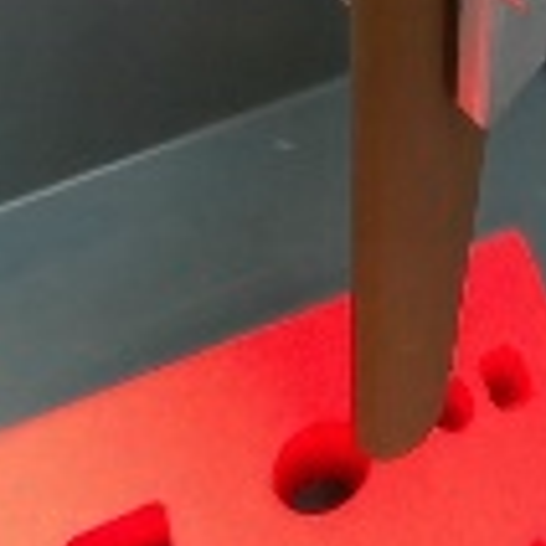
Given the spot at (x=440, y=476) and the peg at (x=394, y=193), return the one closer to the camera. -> the peg at (x=394, y=193)
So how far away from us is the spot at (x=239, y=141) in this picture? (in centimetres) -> 42 cm
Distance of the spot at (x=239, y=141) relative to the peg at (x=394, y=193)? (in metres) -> 0.27 m
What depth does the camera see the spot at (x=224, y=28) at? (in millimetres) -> 401 mm
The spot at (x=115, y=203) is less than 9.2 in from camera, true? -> no
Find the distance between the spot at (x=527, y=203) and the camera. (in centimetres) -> 41 cm
